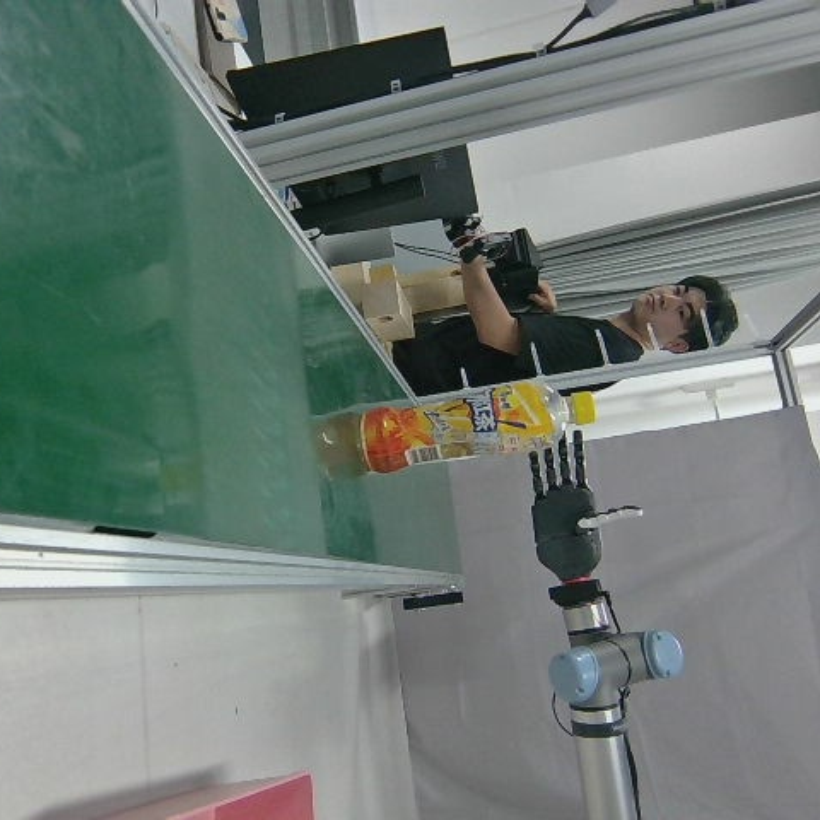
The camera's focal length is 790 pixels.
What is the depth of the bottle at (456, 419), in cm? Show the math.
True size ≈ 6.2 cm
Opposite edges: (453, 396), (462, 457)
Apparent size = √((462 − 453)² + (457 − 396)²) = 62 px
Depth = focal length × true size / apparent size = 790 × 6.2 / 62 = 79.0 cm
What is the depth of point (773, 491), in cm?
160.4
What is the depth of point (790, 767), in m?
1.504
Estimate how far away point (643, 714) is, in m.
1.598
